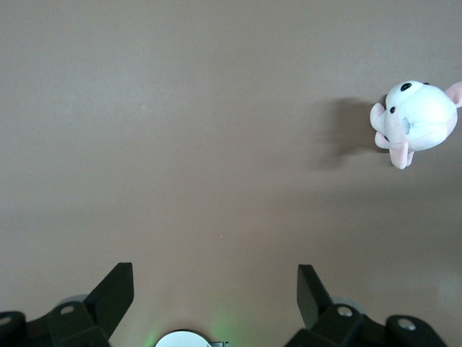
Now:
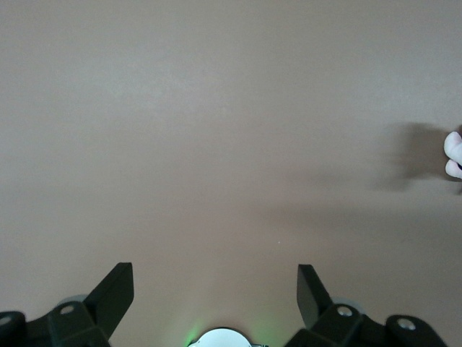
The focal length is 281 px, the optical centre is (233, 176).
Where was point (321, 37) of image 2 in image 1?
[231, 21]
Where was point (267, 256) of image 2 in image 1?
[212, 252]
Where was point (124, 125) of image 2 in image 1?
[43, 137]
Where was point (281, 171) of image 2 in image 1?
[213, 164]
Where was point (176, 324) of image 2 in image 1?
[132, 334]
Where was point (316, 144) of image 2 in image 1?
[243, 132]
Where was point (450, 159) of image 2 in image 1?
[376, 131]
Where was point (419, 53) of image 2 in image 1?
[332, 27]
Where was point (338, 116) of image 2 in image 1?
[261, 100]
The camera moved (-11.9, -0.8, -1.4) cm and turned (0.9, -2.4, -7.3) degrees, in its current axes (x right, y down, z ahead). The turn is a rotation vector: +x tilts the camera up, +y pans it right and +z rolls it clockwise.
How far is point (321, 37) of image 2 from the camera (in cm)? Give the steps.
In image 1: (231, 21)
Lens distortion: small
With the camera's turn undone = (231, 21) rotated by (-0.9, 2.4, 7.3) degrees = (262, 28)
Disparity in x = 262 - 321 = -59 px
Pixels from centre = 262 - 233 = 29 px
Depth = (focal length · move right - pixels from centre · move ahead) / disparity = (281 · (-11.9) - 29 · (-1.4)) / (-59) = (-3343.9 - (-40.6)) / (-59) = -3303.3 / (-59) = 56.0 cm
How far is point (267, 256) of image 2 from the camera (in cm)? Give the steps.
In image 1: (212, 252)
Lens distortion: small
With the camera's turn undone = (212, 252) rotated by (-0.9, 2.4, 7.3) degrees = (214, 254)
Disparity in x = 214 - 267 = -53 px
Pixels from centre = 214 - 233 = -19 px
Depth = (focal length · move right - pixels from centre · move ahead) / disparity = (281 · (-11.9) - (-19) · (-1.4)) / (-53) = (-3343.9 - 26.6) / (-53) = -3370.5 / (-53) = 63.6 cm
